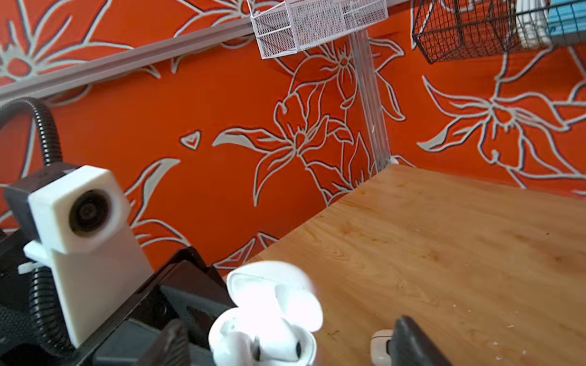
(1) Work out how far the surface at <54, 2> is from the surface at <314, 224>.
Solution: 60.4 centimeters
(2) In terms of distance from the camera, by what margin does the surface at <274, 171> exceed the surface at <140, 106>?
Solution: 18.1 centimeters
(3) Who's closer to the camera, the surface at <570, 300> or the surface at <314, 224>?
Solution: the surface at <570, 300>
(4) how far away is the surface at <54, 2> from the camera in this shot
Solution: 47.7 centimeters
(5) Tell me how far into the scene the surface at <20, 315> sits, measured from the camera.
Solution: 18.0 centimeters
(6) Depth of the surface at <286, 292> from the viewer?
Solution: 15.6 centimeters
